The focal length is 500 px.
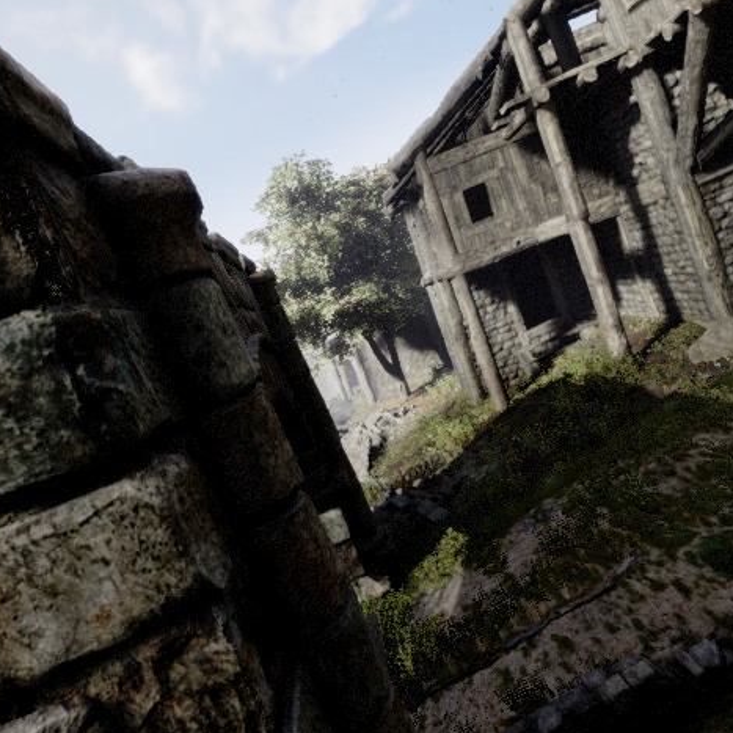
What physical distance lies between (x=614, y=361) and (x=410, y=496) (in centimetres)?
550

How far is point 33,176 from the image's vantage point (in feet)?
5.73

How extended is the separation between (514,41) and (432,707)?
39.2 feet

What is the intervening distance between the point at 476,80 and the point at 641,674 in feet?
43.5

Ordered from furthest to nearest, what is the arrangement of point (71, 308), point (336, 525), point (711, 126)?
point (711, 126) > point (336, 525) > point (71, 308)

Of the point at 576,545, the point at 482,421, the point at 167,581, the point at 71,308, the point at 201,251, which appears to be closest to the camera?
the point at 71,308

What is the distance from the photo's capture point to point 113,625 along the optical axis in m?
1.85

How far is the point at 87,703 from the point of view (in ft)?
6.25

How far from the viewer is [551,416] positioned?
446 inches

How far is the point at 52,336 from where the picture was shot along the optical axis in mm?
1702

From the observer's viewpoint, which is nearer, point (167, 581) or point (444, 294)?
point (167, 581)

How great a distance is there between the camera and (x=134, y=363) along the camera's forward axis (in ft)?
6.59

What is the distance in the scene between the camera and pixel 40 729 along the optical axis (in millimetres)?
1868

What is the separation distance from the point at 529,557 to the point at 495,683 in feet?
5.89

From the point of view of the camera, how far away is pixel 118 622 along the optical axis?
185 cm

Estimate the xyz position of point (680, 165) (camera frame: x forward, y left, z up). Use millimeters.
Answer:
(10474, -6669, 4291)

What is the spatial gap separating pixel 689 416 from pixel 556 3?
1095cm

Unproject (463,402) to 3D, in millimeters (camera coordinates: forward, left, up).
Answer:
(17868, -3440, -1219)

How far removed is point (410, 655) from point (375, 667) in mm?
3803

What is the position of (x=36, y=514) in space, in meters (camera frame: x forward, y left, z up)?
(1.83, 1.19, -0.52)

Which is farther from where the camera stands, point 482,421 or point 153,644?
point 482,421

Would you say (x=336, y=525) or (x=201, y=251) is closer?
(x=201, y=251)

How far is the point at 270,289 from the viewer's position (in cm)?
807
